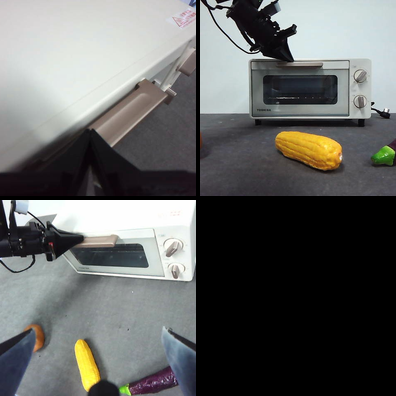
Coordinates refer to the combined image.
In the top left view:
Prompt: I'm aiming for the handle @ <127, 114>: left or right from here?
Response: right

Prompt: Moving forward 0.5 inches along where it's aimed, does the hand stay short of the handle @ <127, 114>? (yes/no)
Response: yes

